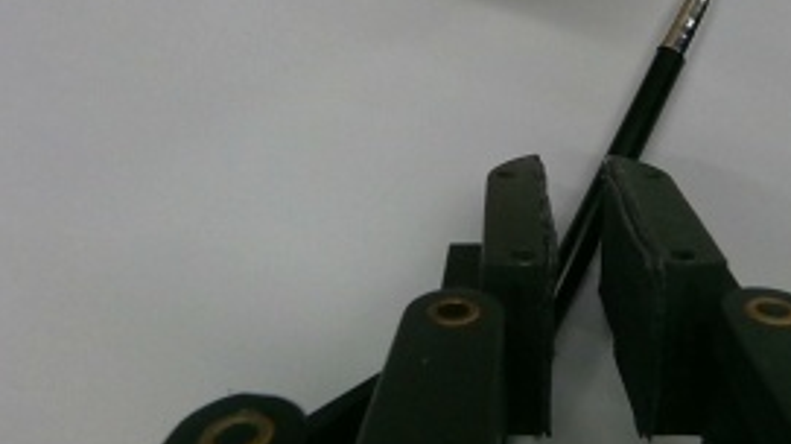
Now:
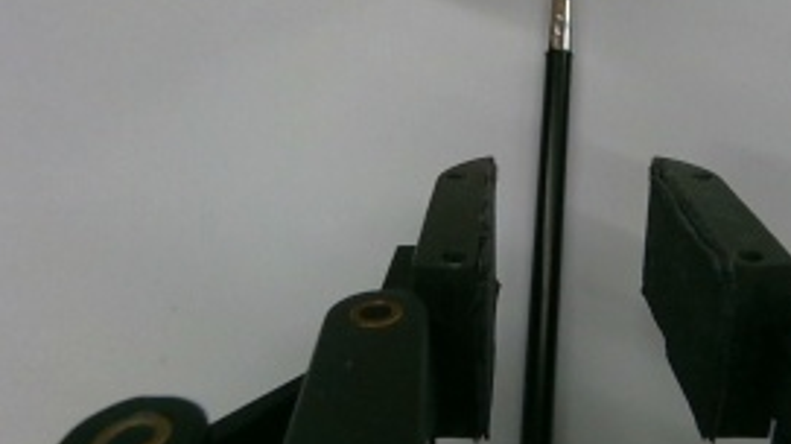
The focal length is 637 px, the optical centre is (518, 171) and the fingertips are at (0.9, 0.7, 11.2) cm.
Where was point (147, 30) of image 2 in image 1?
[179, 62]
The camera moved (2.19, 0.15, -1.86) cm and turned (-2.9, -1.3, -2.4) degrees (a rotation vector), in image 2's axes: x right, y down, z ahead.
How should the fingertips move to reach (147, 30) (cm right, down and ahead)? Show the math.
Same point in image 1: (179, 62)
Lens distortion: small
Without the rotation = (179, 62) rotated by (2.9, 1.3, 2.4) degrees = (199, 16)
Shift in x = 199 - 147 = 52 px
Pixels from centre = 199 - 518 = -319 px
Depth = (focal length · move right - pixels from centre · move ahead) / shift = (637 · 2.19 - (-319) · (-1.86)) / 52 = (1395.03 - 593.34) / 52 = 801.69 / 52 = 15.4 cm
Right of the camera = (x - centre x) · depth / focal length = (147 - 518) · 15.4 / 637 = -9.0 cm
Down from the camera = (y - centre y) · depth / focal length = (30 - 171) · 15.4 / 637 = -3.4 cm
From the fingertips = (right, down, depth) - fingertips = (-9.0, -3.4, 15.4) - (0.9, 0.7, 11.2) = (-9.9, -4.1, 4.2) cm
Would the fingertips close on that exact spot? no
